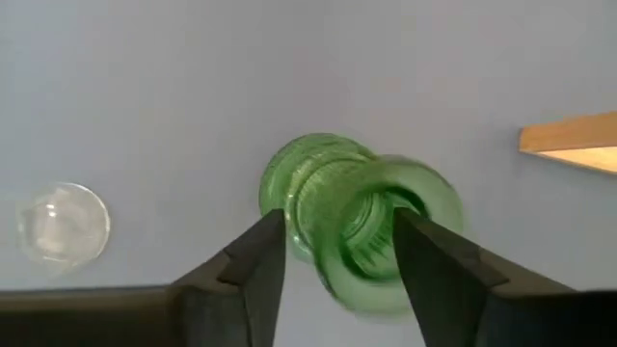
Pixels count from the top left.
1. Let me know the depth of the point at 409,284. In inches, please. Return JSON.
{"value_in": 3.7}
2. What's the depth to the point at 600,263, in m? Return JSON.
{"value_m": 0.252}
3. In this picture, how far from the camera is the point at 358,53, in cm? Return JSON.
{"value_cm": 23.0}
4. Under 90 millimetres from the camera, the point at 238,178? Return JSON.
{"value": false}
